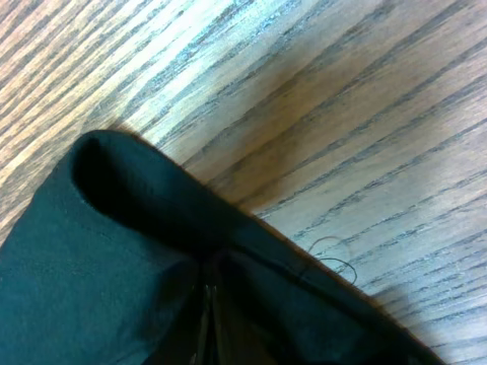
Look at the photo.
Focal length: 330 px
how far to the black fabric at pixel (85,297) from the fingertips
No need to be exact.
approx 6 centimetres
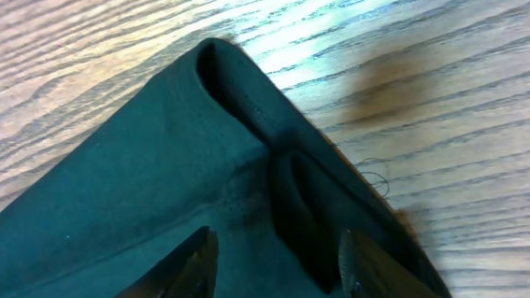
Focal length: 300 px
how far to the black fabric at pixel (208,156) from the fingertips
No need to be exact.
approx 6 centimetres
